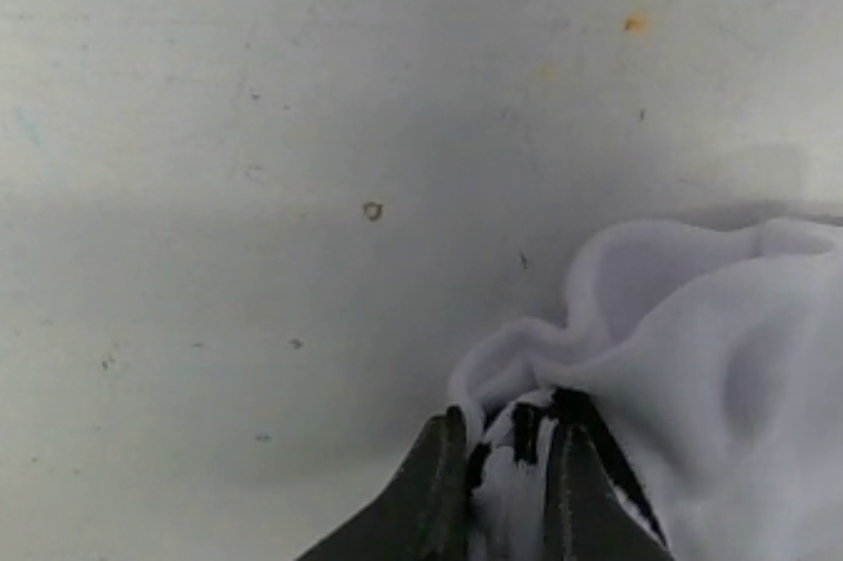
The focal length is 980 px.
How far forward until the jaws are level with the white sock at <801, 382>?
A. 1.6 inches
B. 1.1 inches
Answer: B
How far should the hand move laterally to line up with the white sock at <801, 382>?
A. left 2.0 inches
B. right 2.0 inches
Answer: B
